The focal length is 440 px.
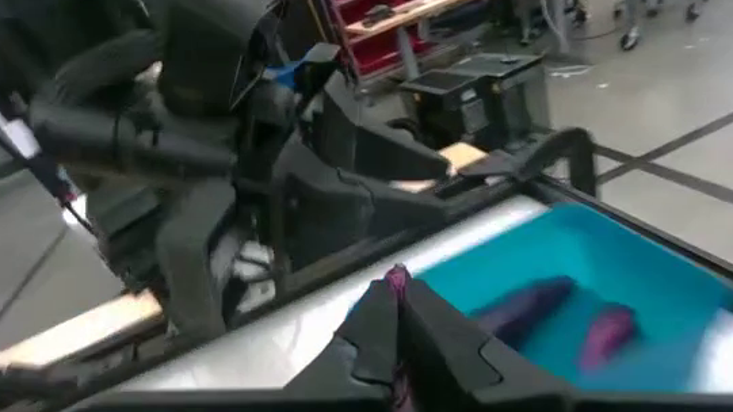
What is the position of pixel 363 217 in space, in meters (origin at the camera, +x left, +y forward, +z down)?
(0.001, 0.192, 0.005)

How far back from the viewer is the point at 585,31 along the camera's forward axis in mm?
3809

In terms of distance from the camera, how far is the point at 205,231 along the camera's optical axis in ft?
0.464

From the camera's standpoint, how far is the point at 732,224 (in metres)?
1.486

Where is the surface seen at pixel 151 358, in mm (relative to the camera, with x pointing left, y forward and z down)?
(207, 411, 147)

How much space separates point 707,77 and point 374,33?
209.4 centimetres

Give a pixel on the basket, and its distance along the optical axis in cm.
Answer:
[630,279], 28.2 cm

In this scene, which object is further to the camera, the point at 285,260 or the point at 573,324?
the point at 573,324

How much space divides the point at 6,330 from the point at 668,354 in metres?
2.917

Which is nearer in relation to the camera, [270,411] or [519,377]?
[270,411]

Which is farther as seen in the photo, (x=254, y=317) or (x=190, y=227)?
(x=254, y=317)

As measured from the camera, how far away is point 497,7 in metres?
3.601

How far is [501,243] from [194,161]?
217 mm

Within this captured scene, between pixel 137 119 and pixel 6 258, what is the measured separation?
377.8cm

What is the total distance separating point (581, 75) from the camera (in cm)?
315.8

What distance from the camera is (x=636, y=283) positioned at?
0.279m

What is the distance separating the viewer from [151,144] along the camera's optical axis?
185 mm

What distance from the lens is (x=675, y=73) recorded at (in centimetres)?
267.6
